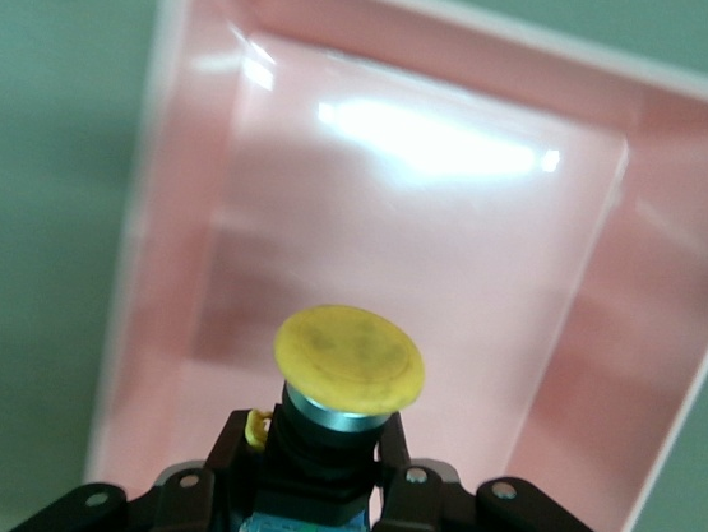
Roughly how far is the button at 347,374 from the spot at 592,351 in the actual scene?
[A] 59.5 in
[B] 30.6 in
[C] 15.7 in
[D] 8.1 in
D

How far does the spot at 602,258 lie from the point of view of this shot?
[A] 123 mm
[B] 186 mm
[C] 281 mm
C

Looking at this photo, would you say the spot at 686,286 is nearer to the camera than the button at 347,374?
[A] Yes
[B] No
B

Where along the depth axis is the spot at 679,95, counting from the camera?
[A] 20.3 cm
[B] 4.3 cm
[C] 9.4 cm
A

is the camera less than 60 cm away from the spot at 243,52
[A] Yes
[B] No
A

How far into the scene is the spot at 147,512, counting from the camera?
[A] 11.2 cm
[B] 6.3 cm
A

